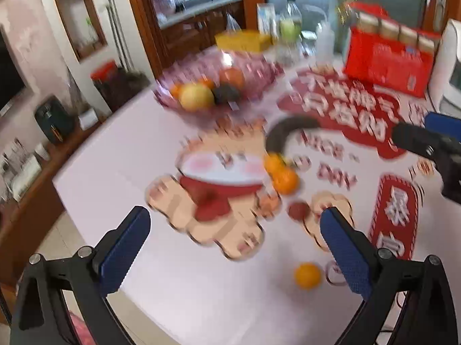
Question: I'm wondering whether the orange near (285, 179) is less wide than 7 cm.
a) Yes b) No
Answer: a

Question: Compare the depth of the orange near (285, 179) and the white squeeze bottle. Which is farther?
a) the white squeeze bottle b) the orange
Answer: a

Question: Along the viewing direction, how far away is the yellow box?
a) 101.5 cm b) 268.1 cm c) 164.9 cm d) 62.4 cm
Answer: d

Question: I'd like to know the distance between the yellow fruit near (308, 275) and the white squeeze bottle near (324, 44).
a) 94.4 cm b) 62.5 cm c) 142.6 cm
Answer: b

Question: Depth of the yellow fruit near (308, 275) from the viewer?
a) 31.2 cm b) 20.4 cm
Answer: b

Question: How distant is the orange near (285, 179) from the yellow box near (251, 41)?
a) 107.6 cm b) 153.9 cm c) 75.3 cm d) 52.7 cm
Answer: d

